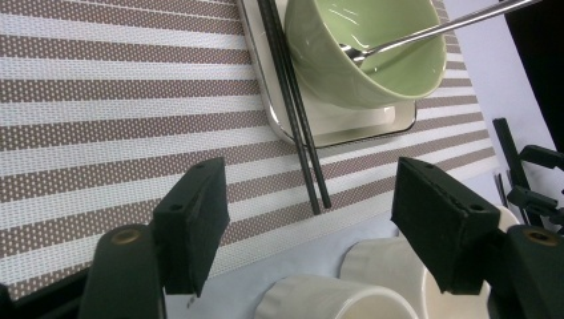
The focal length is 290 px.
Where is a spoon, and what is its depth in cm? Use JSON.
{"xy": [460, 23], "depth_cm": 20.8}
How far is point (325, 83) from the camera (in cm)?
18.2
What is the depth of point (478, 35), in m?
0.412
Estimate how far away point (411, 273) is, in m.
0.148
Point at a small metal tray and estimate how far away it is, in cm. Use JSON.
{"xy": [341, 125], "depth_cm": 22.8}
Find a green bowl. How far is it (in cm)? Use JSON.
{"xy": [398, 76], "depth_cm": 22.5}
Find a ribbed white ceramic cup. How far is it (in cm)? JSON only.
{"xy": [303, 297], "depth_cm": 13.6}
